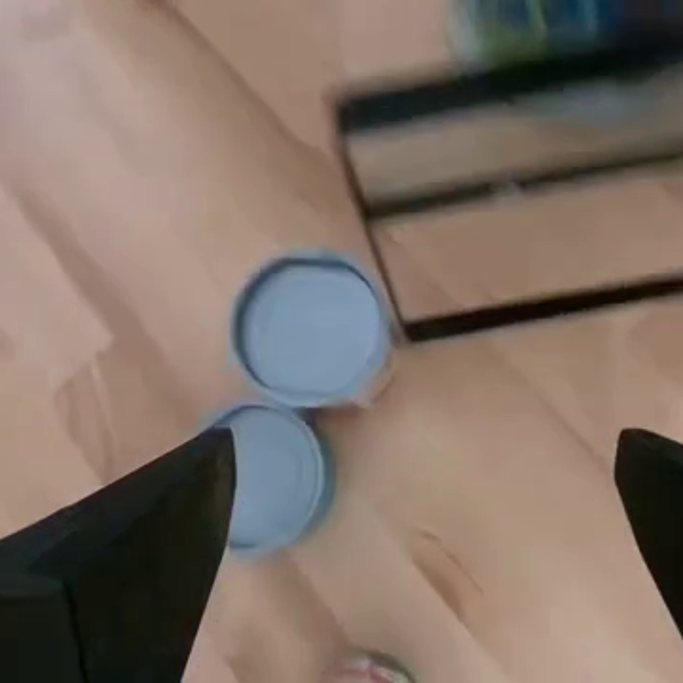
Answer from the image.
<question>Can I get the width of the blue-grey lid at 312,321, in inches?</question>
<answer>2.5 in</answer>
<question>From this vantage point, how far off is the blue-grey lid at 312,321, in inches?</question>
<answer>9.8 in</answer>
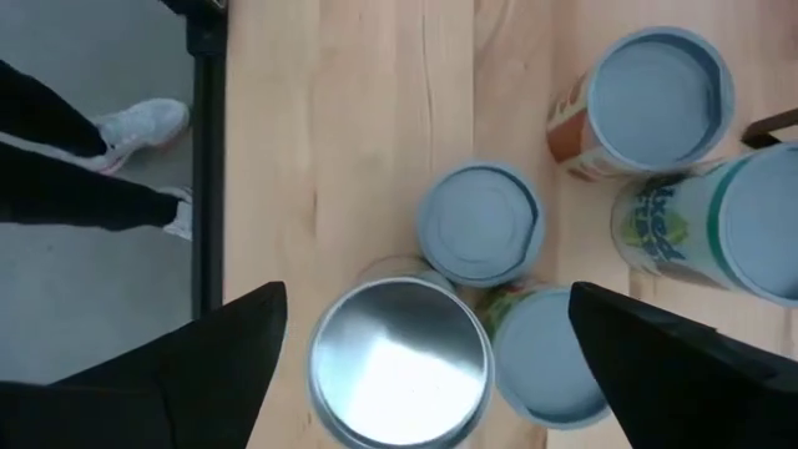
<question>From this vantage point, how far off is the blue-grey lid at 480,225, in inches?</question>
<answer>8.3 in</answer>
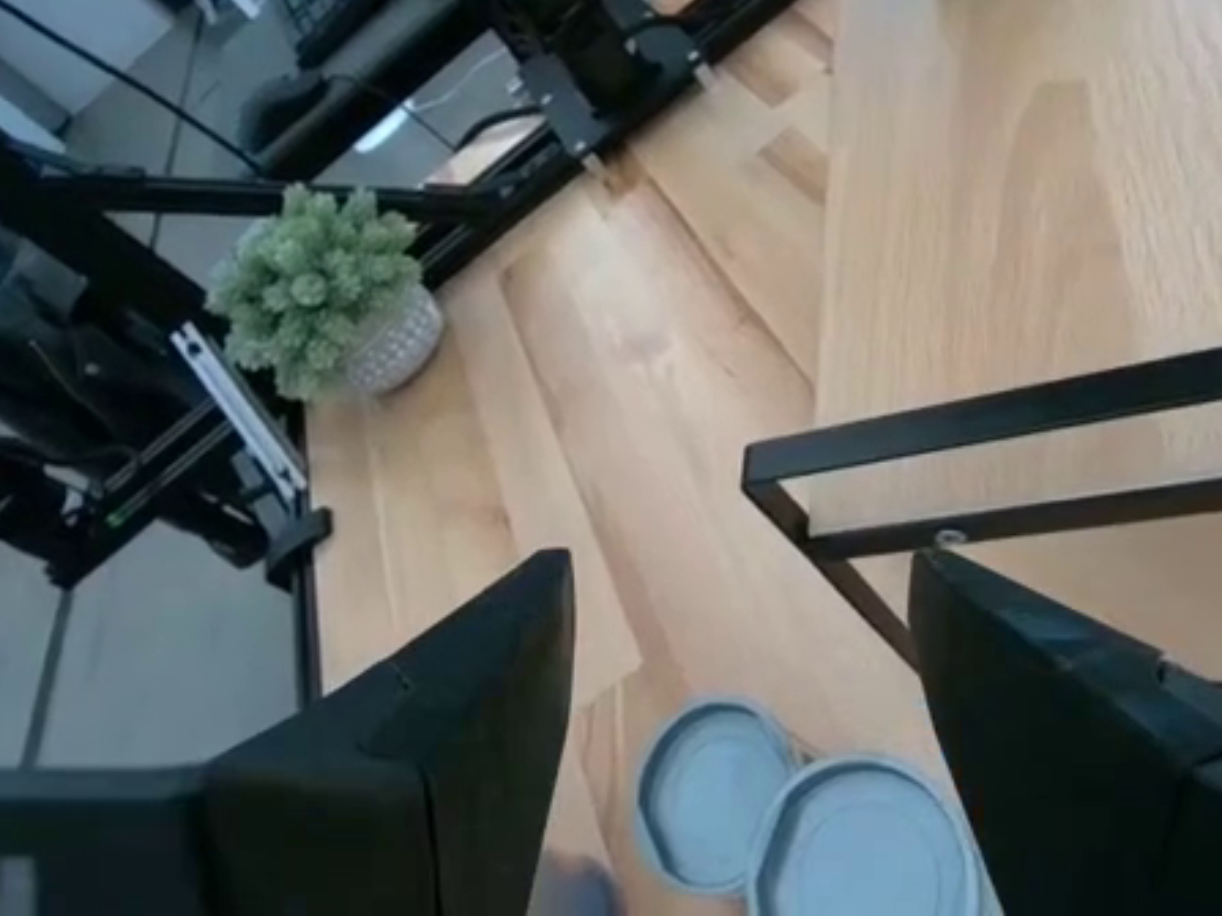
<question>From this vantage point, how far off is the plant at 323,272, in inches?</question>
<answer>22.7 in</answer>
